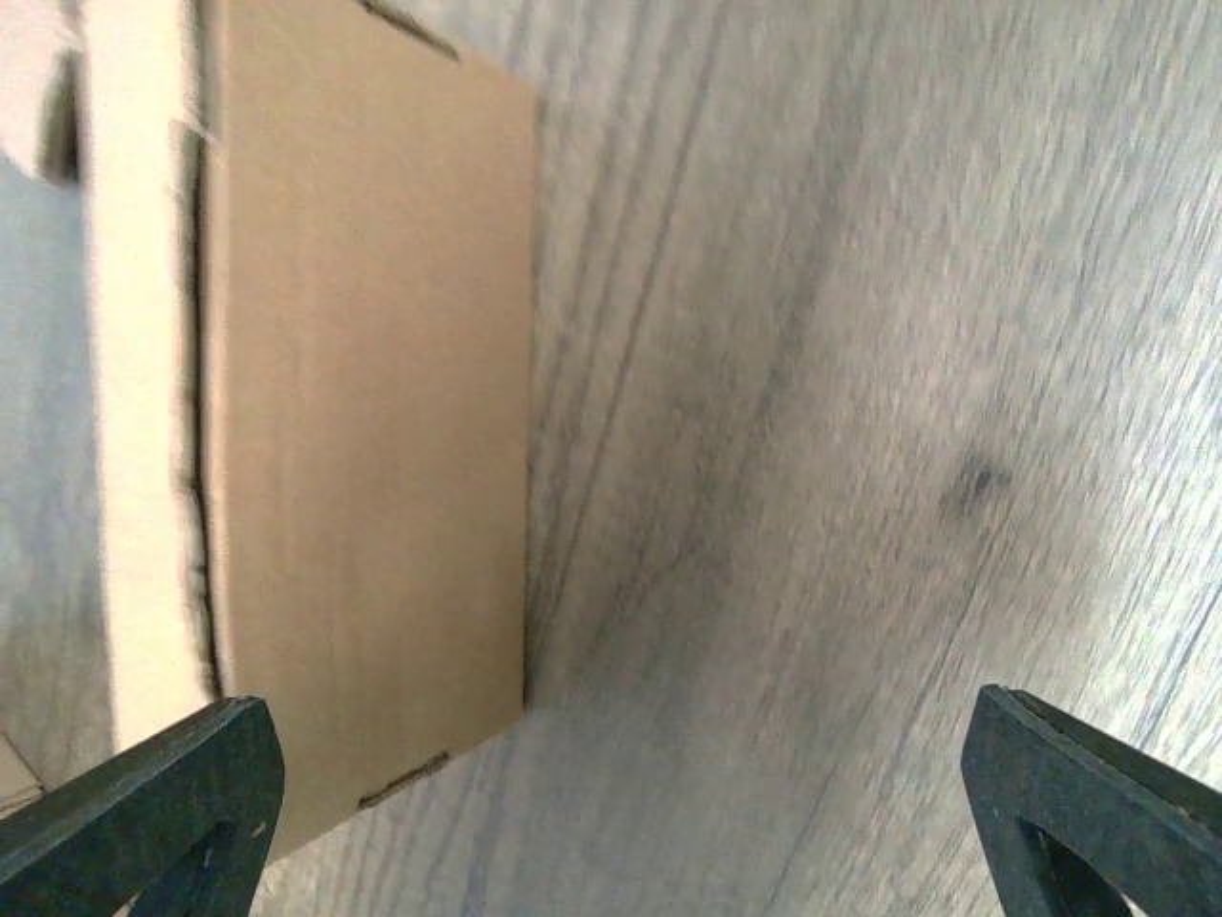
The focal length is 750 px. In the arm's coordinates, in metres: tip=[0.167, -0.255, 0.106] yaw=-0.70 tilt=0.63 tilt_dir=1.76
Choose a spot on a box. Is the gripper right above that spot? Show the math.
Box: pixel (312, 170)
Where the gripper would land: (823, 591)
Error right in the image ≈ -0.077 m
Error up in the image ≈ 0.090 m
Image right, in the arm's axes = (cos(yaw), sin(yaw)) = (cos(-0.70), sin(-0.70)) = (0.765, -0.644)
Image up, in the arm's axes = (-sin(yaw), cos(yaw)) = (0.644, 0.765)
Move = error right × image right + error up × image up = -0.077 × (0.765, -0.644) + 0.090 × (0.644, 0.765) = (-0.001, 0.118) m
Target = tip + move = (0.167, -0.255) + (-0.001, 0.118) = (0.166, -0.137) m
Distance to move = √((-0.001)² + 0.118²) = 0.118 m
Lined up (within 0.02 m)? 0.118 ≥ 0.02, so no
